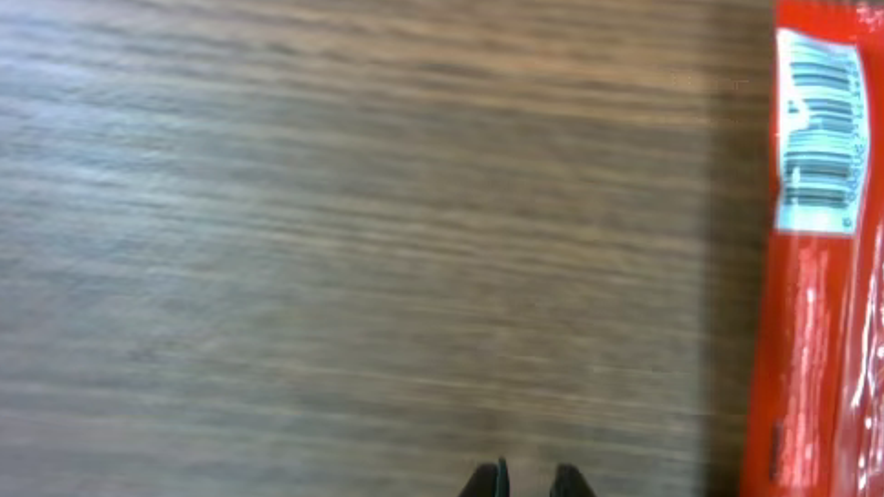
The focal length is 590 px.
A scanner reads this picture one horizontal line at a time, beginning with the bottom line. Which of the slim red packet seen at (830, 357) or the barcode does it reach first?
a. the barcode
b. the slim red packet
=> b
Is the pixel column number of the slim red packet seen at (830, 357) lower than that of the image's centre column?
a. no
b. yes
=> a
